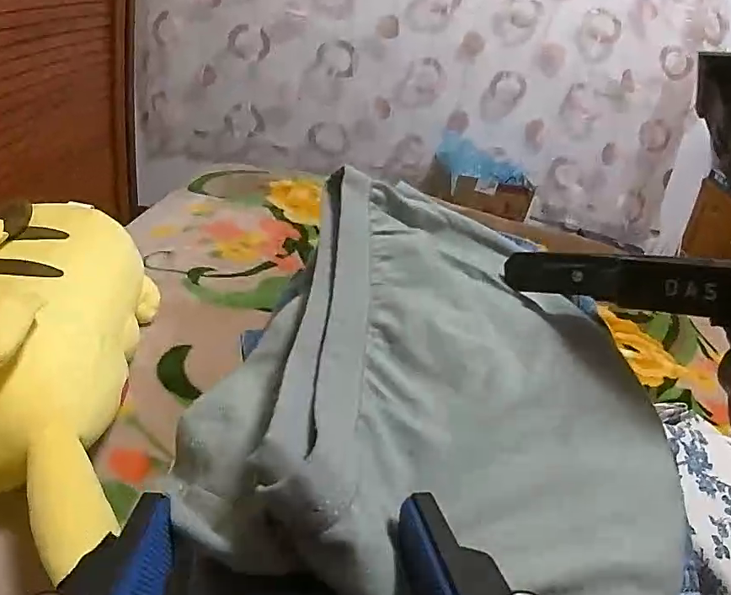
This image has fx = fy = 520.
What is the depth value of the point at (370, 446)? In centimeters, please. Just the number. 12.2
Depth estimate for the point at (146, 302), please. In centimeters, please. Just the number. 60.8
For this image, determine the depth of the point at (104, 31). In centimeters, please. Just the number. 78.4
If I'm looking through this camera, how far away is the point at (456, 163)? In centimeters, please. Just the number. 181.1
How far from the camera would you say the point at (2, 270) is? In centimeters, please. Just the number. 40.5
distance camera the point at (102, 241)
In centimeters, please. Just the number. 53.3
